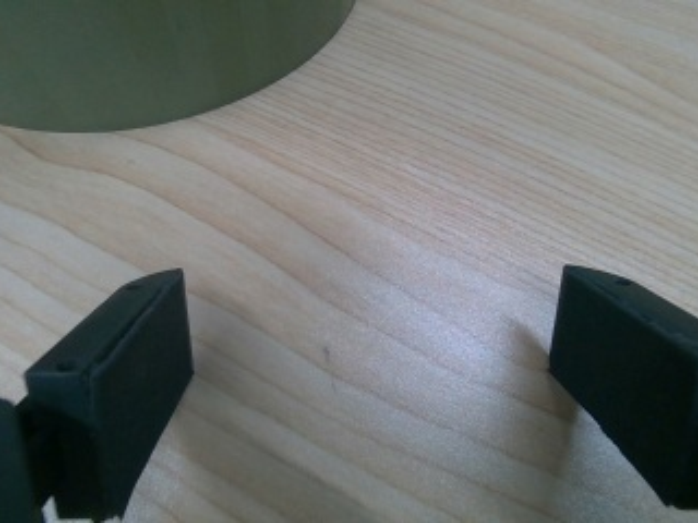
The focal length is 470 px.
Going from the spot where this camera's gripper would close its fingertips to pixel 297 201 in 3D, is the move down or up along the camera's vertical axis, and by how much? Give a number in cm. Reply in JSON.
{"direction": "up", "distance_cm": 2.4}

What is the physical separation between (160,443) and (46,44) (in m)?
0.09

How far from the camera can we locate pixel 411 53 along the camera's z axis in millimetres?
152

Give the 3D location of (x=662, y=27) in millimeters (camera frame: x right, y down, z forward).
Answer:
(105, -79, 162)

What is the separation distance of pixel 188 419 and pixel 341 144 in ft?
0.26

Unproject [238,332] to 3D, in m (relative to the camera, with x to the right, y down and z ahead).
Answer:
(-0.025, 0.016, 0.104)

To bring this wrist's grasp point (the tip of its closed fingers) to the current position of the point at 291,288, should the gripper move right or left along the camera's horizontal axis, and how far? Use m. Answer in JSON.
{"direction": "left", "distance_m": 0.018}

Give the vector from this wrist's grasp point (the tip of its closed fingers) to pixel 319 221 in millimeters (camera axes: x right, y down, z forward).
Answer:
(-12, -19, 7)

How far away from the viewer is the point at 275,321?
10.6 centimetres

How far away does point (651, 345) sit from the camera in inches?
2.69

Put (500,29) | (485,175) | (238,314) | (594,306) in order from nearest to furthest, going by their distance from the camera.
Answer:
(594,306), (238,314), (485,175), (500,29)

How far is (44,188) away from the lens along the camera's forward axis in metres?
0.12

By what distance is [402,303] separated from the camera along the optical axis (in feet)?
0.36

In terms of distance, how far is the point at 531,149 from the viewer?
0.13m

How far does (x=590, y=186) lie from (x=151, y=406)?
0.387 ft

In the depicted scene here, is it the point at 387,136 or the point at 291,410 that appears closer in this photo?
the point at 291,410

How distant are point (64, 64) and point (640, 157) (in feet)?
0.50

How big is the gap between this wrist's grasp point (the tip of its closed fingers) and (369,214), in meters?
0.02

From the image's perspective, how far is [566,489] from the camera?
9.2cm

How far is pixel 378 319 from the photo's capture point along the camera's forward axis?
0.352 ft

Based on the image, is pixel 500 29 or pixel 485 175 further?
pixel 500 29

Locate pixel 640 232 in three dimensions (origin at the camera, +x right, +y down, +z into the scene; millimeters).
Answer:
(73, -7, 121)

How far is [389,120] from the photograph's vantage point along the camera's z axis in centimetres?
13.7

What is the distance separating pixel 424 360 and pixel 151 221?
0.07 meters

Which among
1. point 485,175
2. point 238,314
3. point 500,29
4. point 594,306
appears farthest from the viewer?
point 500,29

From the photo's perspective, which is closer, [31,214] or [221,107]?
[31,214]
